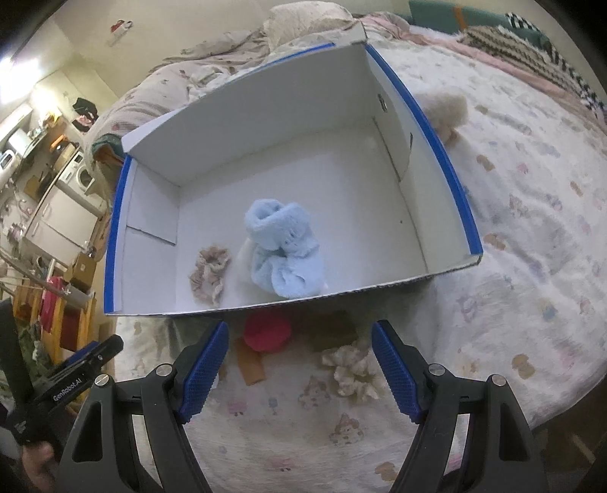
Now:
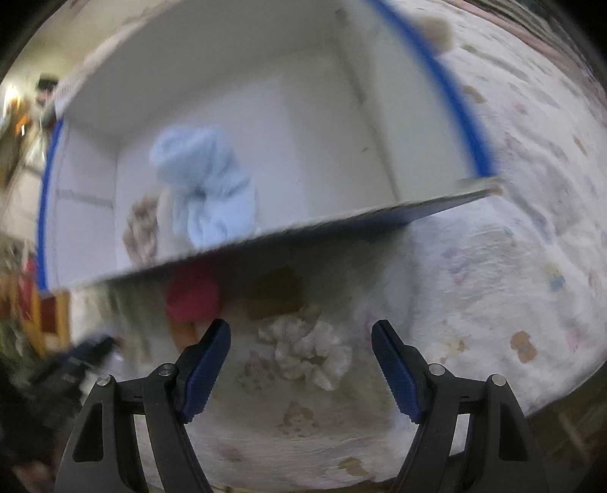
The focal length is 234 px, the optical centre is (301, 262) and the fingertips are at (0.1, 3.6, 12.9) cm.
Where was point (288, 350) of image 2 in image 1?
[345, 372]
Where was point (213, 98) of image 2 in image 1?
[277, 165]
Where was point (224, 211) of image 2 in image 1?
[302, 269]
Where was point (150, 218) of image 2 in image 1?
[220, 263]
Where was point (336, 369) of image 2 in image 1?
[382, 383]
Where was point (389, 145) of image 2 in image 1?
[420, 220]
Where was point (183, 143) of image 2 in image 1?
[274, 214]
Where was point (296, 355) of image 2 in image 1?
[352, 375]
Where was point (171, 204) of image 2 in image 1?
[250, 258]
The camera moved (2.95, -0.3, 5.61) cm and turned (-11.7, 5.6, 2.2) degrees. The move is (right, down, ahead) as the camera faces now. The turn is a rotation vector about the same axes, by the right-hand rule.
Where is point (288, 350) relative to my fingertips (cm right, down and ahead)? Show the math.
Same point in image 1: (345, 372)
Lens distortion: too large to triangulate
Depth ≈ 14.1 cm
Right of the camera ≈ -0.9 cm
Down from the camera ≈ 5.6 cm
Offset = (right, down, depth) − fingertips = (-0.9, 5.6, 14.1) − (0.1, 3.6, 12.9) = (-1.0, 2.0, 1.2) cm
Is that point where the fingertips would close? no
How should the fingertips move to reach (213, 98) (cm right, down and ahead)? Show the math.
Same point in image 1: (277, 165)
Lens distortion: too large to triangulate
Depth ≈ 19.6 cm
Right of the camera ≈ -9.7 cm
Down from the camera ≈ -18.0 cm
Offset = (right, down, depth) − fingertips = (-9.7, -18.0, 19.6) − (0.1, 3.6, 12.9) = (-9.8, -21.6, 6.7) cm
Is that point where the fingertips would close? no
